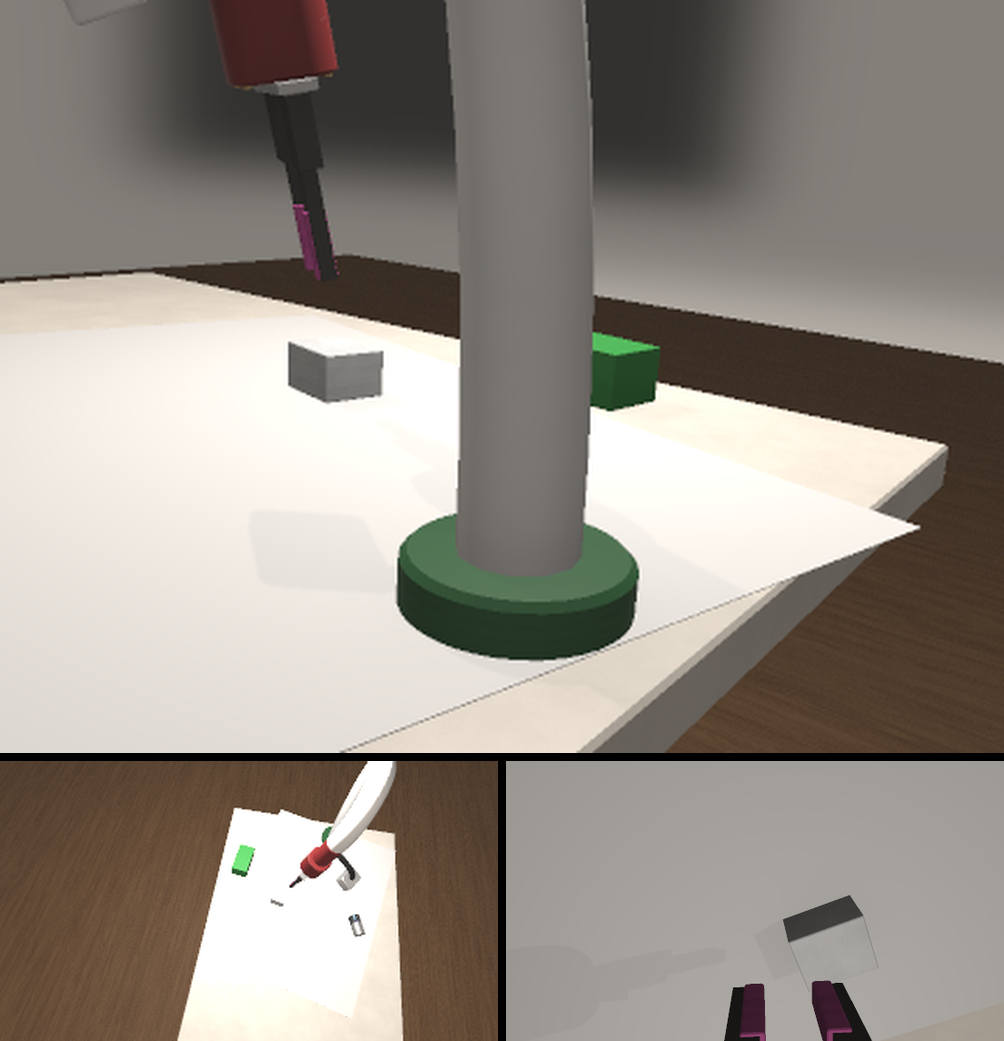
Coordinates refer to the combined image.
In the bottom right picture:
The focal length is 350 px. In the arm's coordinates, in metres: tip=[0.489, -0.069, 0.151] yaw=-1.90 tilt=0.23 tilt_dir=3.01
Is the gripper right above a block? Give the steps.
Block: pixel (831, 942)
Spot straight below the gripper: (772, 911)
Offset right in the image ≈ 0.033 m
Offset up in the image ≈ -0.008 m
Image right, in the arm's axes = (cos(yaw), sin(yaw)) = (cos(-1.90), sin(-1.90)) = (-0.323, -0.946)
Image up, in the arm's axes = (-sin(yaw), cos(yaw)) = (0.946, -0.323)
Move = offset right × image right + offset up × image up = 0.033 × (-0.323, -0.946) + (-0.008) × (0.946, -0.323) = (-0.018, -0.029) m
Target = tip + move = (0.489, -0.069) + (-0.018, -0.029) = (0.471, -0.098) m
Distance to move = √((-0.018)² + (-0.029)²) = 0.034 m
Lined up (within 0.02 m)? 0.034 ≥ 0.02, so no
